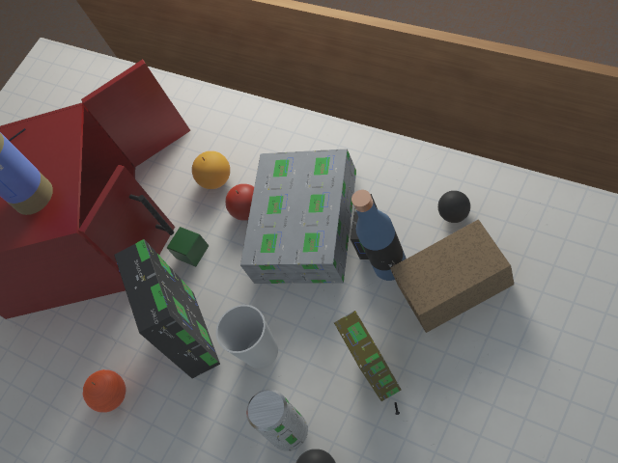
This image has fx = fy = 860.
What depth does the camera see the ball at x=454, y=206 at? Approximately 1.46 meters.
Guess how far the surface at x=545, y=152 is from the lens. Approximately 1.73 meters.
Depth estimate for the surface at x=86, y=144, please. Approximately 1.69 meters.
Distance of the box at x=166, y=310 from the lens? Approximately 1.33 meters.
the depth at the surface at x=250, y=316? Approximately 1.45 meters.
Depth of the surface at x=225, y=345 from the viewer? Approximately 1.41 meters.
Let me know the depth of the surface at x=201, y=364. Approximately 1.47 meters.
